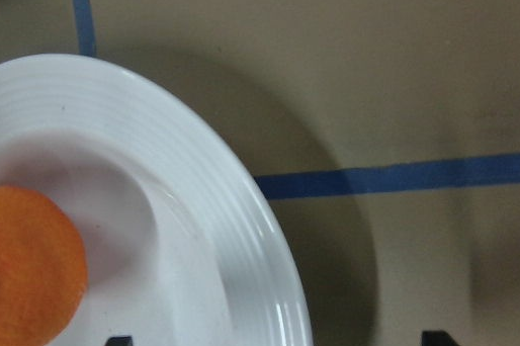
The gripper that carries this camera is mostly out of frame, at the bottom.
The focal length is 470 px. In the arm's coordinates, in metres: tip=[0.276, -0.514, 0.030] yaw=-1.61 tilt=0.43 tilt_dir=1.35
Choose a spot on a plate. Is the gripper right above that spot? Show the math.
Plate: at (193, 275)
Spot straight below the gripper: (278, 339)
Offset right in the image ≈ -0.045 m
Offset up in the image ≈ 0.014 m
Image right, in the arm's axes = (cos(yaw), sin(yaw)) = (cos(-1.61), sin(-1.61)) = (-0.039, -0.999)
Image up, in the arm's axes = (-sin(yaw), cos(yaw)) = (0.999, -0.039)
Move = offset right · image right + offset up · image up = -0.045 · (-0.039, -0.999) + 0.014 · (0.999, -0.039) = (0.016, 0.044) m
New position = tip + move = (0.276, -0.514) + (0.016, 0.044) = (0.292, -0.470) m
Length of the move = √(0.016² + 0.044²) = 0.047 m
Lined up (within 0.02 m)? 0.047 ≥ 0.02, so no
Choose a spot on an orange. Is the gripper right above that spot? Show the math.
Orange: at (0, 267)
Spot straight below the gripper: (278, 339)
Offset right in the image ≈ -0.096 m
Offset up in the image ≈ 0.024 m
Image right, in the arm's axes = (cos(yaw), sin(yaw)) = (cos(-1.61), sin(-1.61)) = (-0.039, -0.999)
Image up, in the arm's axes = (-sin(yaw), cos(yaw)) = (0.999, -0.039)
Move = offset right · image right + offset up · image up = -0.096 · (-0.039, -0.999) + 0.024 · (0.999, -0.039) = (0.028, 0.095) m
New position = tip + move = (0.276, -0.514) + (0.028, 0.095) = (0.304, -0.419) m
Length of the move = √(0.028² + 0.095²) = 0.099 m
Lined up (within 0.02 m)? 0.099 ≥ 0.02, so no
